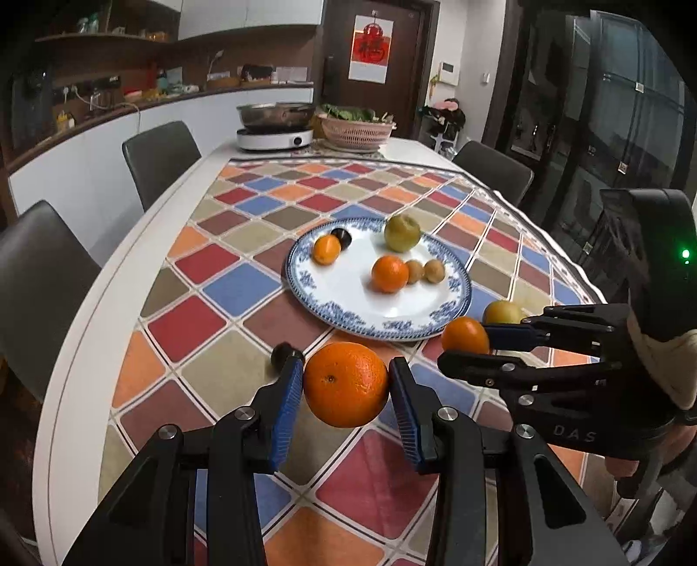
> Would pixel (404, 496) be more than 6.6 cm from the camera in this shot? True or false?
true
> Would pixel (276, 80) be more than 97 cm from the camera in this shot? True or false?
true
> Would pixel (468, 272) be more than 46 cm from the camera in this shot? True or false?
false
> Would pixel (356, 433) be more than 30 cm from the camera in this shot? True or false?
false
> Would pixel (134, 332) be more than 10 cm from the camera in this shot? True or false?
true
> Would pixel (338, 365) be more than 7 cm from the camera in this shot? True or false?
true
